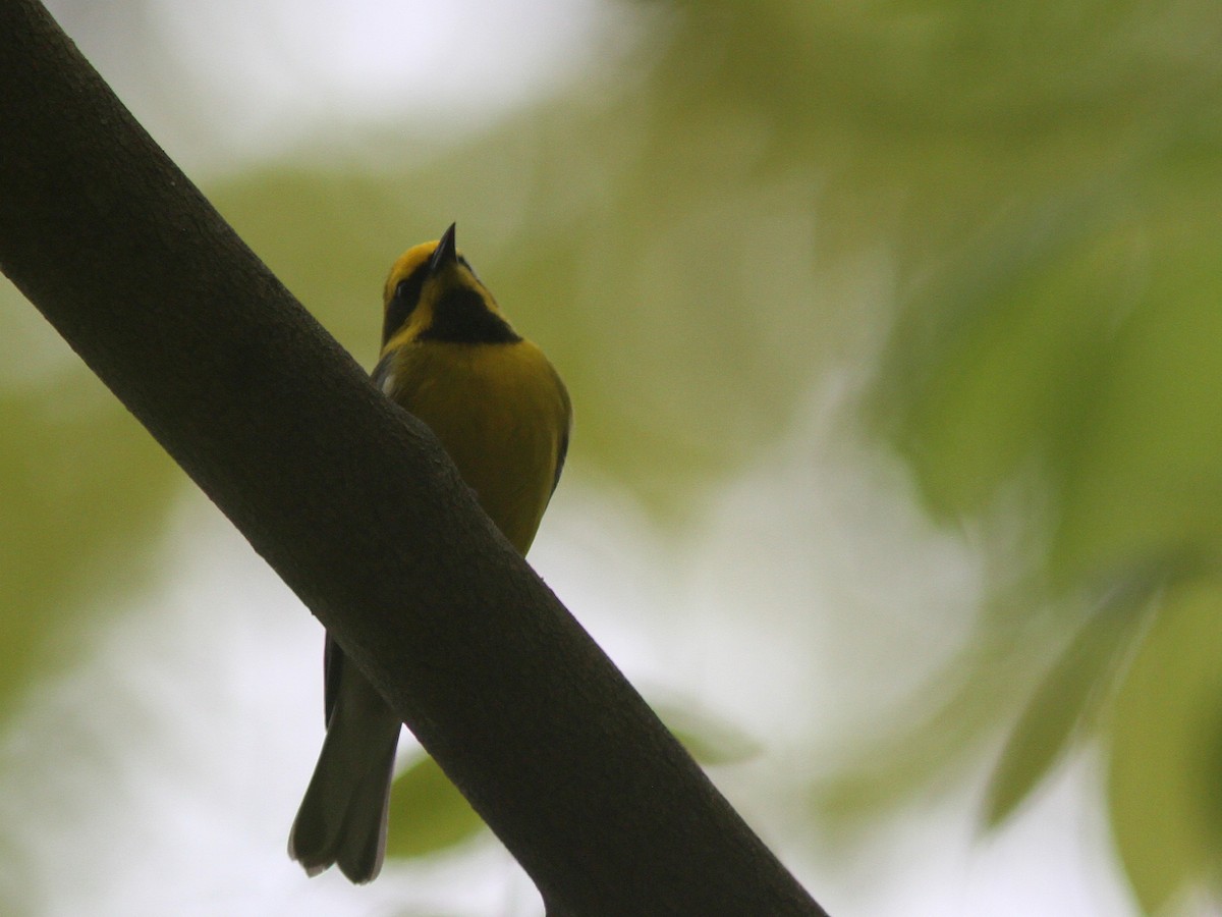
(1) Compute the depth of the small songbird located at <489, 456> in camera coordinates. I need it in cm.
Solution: Depth: 33.3cm.
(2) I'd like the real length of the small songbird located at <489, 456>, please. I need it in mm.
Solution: I'd say 115mm.
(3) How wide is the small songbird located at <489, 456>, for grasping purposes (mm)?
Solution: About 39mm.
